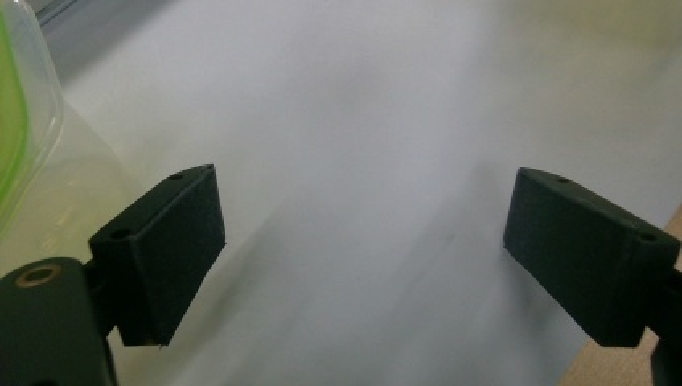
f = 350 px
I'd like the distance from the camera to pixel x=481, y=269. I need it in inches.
About 4.2in from the camera.
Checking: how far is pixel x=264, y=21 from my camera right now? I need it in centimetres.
Somewhere near 15.2cm.
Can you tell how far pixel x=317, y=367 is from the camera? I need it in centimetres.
10.1cm from the camera.
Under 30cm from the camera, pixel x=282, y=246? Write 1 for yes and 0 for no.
1
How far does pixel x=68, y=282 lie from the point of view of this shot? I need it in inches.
That's 2.4in.
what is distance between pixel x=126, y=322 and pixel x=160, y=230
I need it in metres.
Roughly 0.019m in a straight line.
